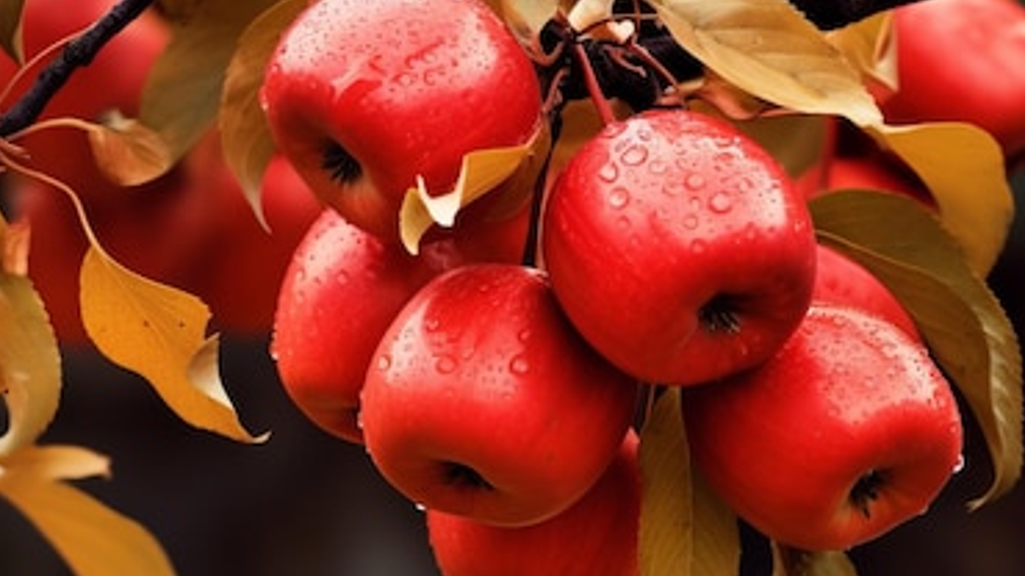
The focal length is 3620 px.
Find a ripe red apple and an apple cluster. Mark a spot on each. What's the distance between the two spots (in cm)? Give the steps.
Ripe red apple: at (829, 433), depth ≈ 91.5 cm
Apple cluster: at (574, 311), depth ≈ 91.2 cm
Gap in the image plane ≈ 7.2 cm
Depth gap = 91.5 - 91.2 = 0.3 cm
Straight-line distance = √(gap in the image plane² + depth gap²) = √(7.2² + 0.3²) = 7.2 cm
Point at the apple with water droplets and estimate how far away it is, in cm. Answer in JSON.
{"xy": [491, 400], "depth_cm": 90.8}
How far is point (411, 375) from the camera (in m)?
0.914
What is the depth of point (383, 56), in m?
0.916
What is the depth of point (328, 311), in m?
0.960
